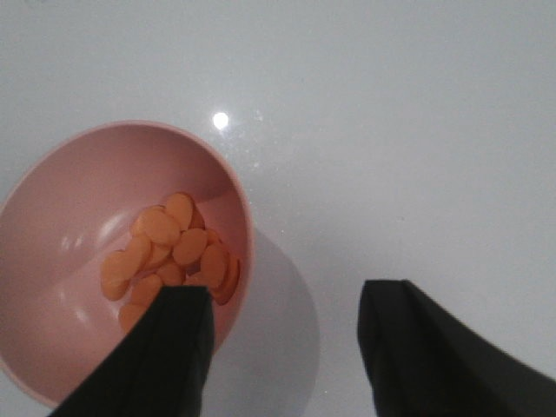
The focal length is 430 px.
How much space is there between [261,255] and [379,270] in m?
0.067

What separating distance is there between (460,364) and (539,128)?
0.736ft

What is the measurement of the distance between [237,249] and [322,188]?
0.066m

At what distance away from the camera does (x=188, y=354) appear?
9.0 centimetres

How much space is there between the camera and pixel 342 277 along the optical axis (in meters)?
0.241

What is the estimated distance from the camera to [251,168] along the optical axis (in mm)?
269

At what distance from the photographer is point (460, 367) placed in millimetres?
76

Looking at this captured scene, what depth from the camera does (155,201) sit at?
241 millimetres

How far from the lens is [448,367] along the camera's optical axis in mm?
79

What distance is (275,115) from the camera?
280mm

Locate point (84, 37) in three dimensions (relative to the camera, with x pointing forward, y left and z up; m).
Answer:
(0.332, 0.147, 0.124)

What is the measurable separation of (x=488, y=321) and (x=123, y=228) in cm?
20.2

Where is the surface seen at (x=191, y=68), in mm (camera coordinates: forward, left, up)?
(305, 60, 93)

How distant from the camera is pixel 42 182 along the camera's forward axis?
22.6cm

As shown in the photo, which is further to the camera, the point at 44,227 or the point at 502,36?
the point at 502,36

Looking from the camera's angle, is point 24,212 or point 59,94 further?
point 59,94

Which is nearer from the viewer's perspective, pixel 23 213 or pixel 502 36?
pixel 23 213

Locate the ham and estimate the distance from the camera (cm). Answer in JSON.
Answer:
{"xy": [177, 248], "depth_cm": 24.0}
